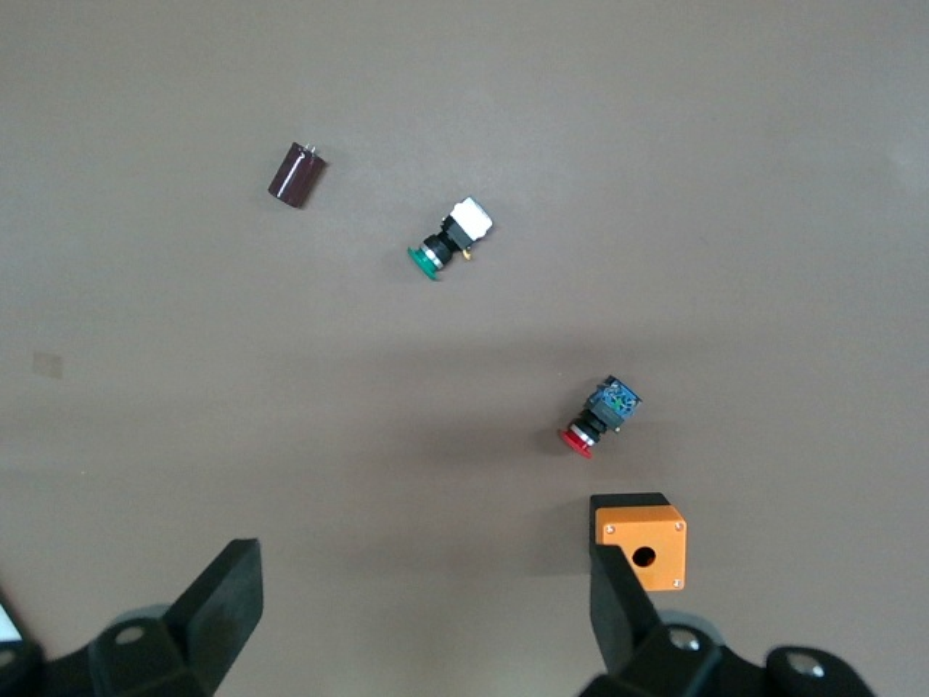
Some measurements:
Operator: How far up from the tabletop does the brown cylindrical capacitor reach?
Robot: 2.5 centimeters
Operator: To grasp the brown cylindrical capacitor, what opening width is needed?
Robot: 3.2 centimeters
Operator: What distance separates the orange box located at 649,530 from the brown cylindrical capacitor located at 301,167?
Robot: 46.1 centimeters
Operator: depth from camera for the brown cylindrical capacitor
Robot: 49.9 centimeters
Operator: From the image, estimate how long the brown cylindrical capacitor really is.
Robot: 5.3 centimeters
